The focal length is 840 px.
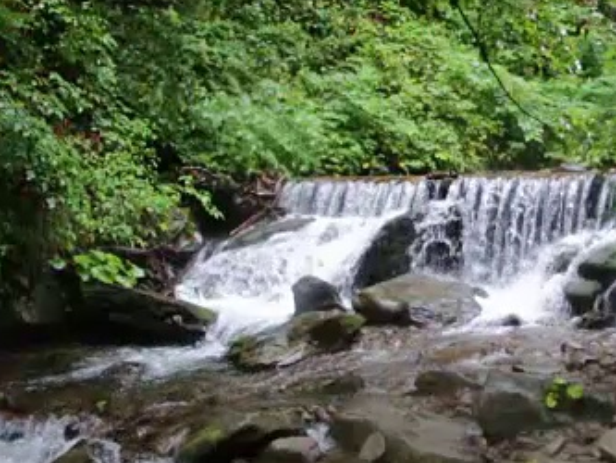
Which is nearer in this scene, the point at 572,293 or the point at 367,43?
the point at 572,293

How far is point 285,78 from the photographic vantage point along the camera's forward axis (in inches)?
526

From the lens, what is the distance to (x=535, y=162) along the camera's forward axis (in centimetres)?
1518

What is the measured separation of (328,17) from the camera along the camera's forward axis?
14464 mm

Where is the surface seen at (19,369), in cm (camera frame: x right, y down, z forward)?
(-242, 116, 753)

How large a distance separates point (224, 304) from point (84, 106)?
325 cm

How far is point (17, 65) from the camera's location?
7724 millimetres

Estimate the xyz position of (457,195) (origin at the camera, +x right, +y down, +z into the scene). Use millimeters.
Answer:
(1968, -472, 10914)

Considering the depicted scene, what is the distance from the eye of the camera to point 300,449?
514 centimetres

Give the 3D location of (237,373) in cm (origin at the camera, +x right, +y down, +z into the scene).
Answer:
(-58, 120, 734)

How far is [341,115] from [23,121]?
750 cm

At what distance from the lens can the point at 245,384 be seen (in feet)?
22.8

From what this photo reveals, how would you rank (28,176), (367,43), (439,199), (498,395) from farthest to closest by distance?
(367,43) > (439,199) > (28,176) > (498,395)

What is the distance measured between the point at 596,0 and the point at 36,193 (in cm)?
586

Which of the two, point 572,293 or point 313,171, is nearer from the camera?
point 572,293

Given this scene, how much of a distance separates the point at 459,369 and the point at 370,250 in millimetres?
3971

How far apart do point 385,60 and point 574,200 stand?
5.65 m

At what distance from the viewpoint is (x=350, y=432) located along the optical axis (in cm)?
525

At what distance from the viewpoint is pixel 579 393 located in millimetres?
5003

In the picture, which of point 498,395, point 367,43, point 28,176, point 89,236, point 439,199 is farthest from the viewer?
point 367,43

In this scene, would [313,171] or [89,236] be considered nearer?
[89,236]

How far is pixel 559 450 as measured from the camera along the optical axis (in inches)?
171

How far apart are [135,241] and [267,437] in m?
4.09
